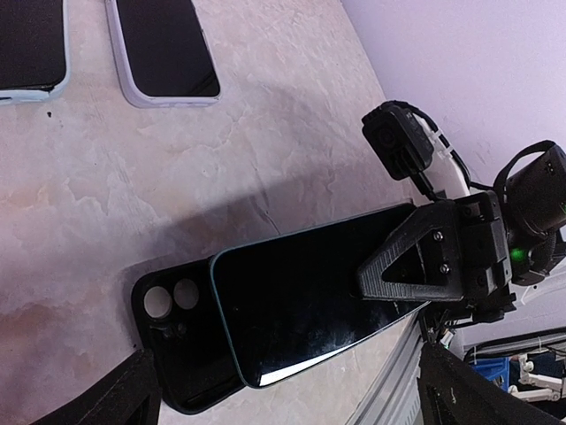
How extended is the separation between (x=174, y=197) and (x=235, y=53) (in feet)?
0.51

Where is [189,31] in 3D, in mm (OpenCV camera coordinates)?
(-68, -131, 193)

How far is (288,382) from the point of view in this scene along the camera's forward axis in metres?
0.20

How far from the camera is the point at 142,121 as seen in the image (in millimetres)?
164

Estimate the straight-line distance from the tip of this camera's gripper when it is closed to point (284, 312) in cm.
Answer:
5.1

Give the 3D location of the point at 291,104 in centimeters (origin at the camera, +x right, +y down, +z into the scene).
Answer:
(0.7, -10.7, 29.7)

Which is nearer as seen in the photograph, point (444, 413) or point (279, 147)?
point (444, 413)

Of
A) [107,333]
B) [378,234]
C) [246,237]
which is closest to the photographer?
[107,333]

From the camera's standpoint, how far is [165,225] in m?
0.16

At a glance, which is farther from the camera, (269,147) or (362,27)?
(362,27)

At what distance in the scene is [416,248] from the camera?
18.6 centimetres

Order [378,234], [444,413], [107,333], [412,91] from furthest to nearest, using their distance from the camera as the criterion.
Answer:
[412,91]
[378,234]
[107,333]
[444,413]

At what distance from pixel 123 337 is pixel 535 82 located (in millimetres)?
781

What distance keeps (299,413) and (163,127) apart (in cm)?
21.5

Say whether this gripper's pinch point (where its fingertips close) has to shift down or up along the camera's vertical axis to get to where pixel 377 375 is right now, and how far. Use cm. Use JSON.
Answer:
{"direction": "down", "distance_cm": 12.2}

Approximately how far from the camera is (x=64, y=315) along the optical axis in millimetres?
107

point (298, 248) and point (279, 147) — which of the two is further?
point (279, 147)

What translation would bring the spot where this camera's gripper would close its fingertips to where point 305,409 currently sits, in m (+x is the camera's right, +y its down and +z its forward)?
(0.015, 0.095, 0.107)

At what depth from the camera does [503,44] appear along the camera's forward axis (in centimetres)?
49.7

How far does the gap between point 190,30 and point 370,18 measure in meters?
0.66

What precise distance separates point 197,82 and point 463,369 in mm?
206

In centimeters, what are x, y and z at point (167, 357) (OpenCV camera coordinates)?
(-5.7, 7.1, 13.5)

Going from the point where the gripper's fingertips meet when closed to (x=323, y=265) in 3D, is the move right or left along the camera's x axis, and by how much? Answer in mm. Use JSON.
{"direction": "right", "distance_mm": 19}

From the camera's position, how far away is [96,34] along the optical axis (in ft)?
0.48

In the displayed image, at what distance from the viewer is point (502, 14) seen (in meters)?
0.48

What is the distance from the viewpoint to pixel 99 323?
4.67 inches

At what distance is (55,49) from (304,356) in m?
0.20
